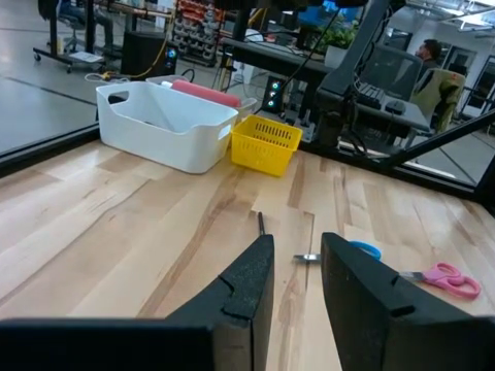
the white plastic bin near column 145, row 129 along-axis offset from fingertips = 39.3cm
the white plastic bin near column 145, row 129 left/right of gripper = left
